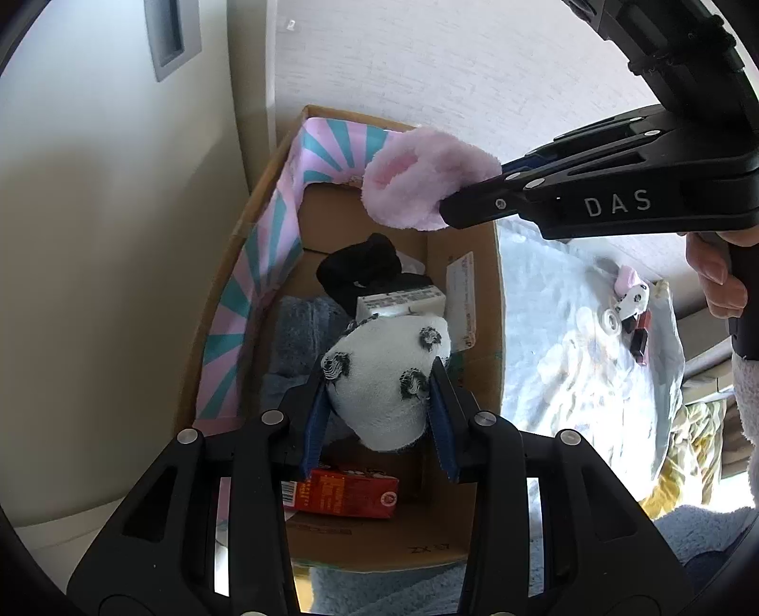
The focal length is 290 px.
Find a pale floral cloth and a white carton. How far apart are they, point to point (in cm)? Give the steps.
Pale floral cloth: pixel (570, 359), depth ~ 30.2 cm
White carton: pixel (403, 303), depth ~ 21.3 cm
Gap across the image ~ 23.1 cm
Depth gap = 30.2 - 21.3 = 8.9 cm
Straight-line distance = sqrt(gap across the image**2 + depth gap**2) = sqrt(23.1**2 + 8.9**2) = 24.8 cm
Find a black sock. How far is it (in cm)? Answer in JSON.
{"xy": [361, 270], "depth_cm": 22.5}
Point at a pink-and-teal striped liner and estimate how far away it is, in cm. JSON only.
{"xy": [250, 284], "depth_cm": 19.4}
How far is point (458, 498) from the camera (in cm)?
16.7
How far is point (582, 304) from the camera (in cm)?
33.8
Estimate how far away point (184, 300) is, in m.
0.227
